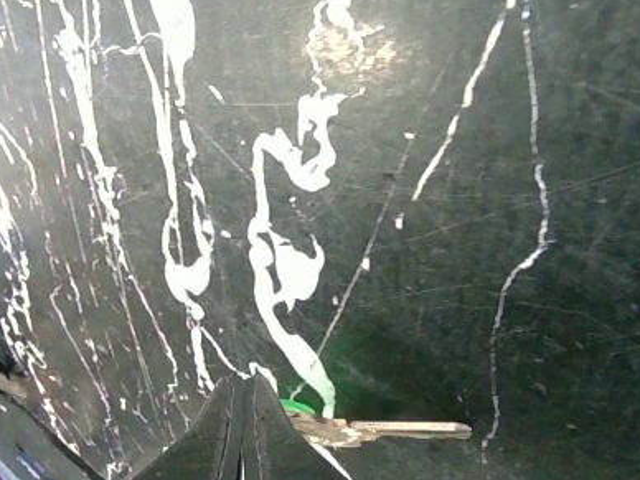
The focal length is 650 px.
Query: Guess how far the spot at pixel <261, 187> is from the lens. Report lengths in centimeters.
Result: 14.7
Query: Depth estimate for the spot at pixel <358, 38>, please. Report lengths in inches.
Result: 4.5
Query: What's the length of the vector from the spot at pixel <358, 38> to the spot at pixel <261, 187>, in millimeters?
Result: 44
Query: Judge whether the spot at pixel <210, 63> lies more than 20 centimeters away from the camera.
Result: no
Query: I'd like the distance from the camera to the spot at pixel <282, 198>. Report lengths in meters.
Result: 0.144
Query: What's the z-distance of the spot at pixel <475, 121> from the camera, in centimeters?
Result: 10.7
